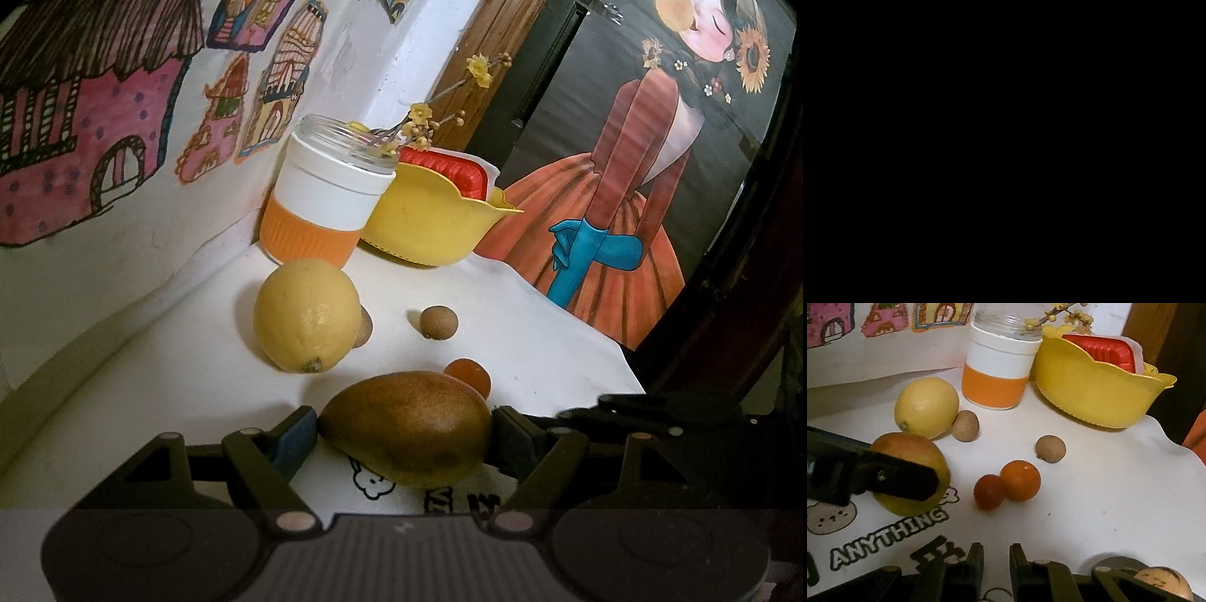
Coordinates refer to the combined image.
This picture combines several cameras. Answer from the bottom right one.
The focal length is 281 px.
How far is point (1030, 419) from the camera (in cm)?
33.2
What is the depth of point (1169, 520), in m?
0.246
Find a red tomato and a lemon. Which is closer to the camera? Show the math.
Red tomato: at (990, 492), depth ≈ 19.4 cm
Lemon: at (927, 409), depth ≈ 22.0 cm
Comparison: 19.4 < 22.0
Closer: red tomato
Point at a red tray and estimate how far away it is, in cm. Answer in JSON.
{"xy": [1102, 351], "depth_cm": 30.2}
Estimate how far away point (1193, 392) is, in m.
0.518
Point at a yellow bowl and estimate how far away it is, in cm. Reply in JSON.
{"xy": [1090, 394], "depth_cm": 30.2}
